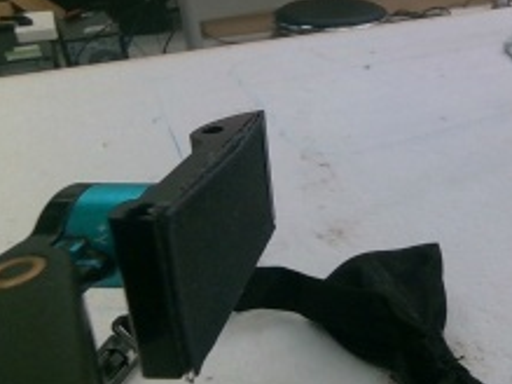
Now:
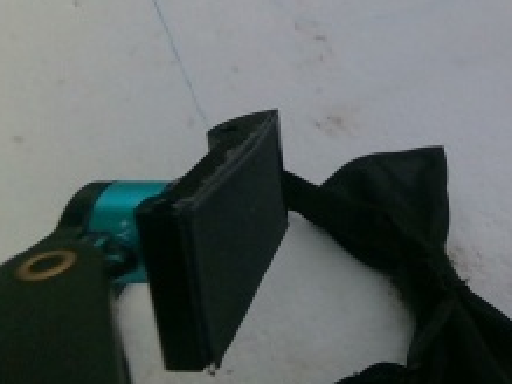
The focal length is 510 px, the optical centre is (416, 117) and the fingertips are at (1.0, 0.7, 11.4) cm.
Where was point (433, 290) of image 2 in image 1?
[430, 372]
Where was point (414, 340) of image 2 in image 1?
out of view
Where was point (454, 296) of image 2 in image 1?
[452, 375]
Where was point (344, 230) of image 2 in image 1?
[342, 322]
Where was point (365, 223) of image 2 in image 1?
[364, 315]
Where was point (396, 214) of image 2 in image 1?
[392, 299]
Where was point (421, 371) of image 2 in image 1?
out of view
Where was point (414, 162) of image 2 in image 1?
[411, 258]
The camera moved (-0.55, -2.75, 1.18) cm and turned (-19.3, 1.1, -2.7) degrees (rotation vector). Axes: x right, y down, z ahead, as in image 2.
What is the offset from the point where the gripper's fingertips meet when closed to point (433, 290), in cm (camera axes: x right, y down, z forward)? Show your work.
In image 1: (430, 372)
Lens distortion: small
Without the rotation = (430, 372) rotated by (19.3, -1.1, 2.7) degrees = (412, 182)
Shift in y = 182 − 290 = -108 px
Pixels from centre = 182 − 117 = 65 px
Depth = (focal length × move down − pixels from centre × move ahead) ÷ shift = (510 × (-2.75) − 65 × 1.18) ÷ (-108) = (-1402.5 − 76.7) ÷ (-108) = -1479.2 ÷ (-108) = 13.7 cm
Right of the camera = (x − centre x) × depth ÷ focal length = (433 − 416) × 13.7 ÷ 510 = 0.5 cm
Down from the camera = (y − centre y) × depth ÷ focal length = (290 − 117) × 13.7 ÷ 510 = 4.6 cm
From the fingertips = (right, down, depth) − fingertips = (0.5, 4.6, 13.7) − (1.0, 0.7, 11.4) = (-0.5, 3.9, 2.3) cm
Would closing now pinch that exact spot? no
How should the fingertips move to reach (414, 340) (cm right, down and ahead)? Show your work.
In image 1: out of view, so can't triangulate
Depth ≈ 13.4 cm
Right of the camera = (x − centre x) × depth ÷ focal length = (414 − 416) × 13.4 ÷ 510 = -0.1 cm
Down from the camera = (y − centre y) × depth ÷ focal length = (340 − 117) × 13.4 ÷ 510 = 5.9 cm
From the fingertips = (right, down, depth) − fingertips = (-0.1, 5.9, 13.4) − (1.0, 0.7, 11.4) = (-1.1, 5.2, 2.0) cm
Would closing now pinch that exact spot? no
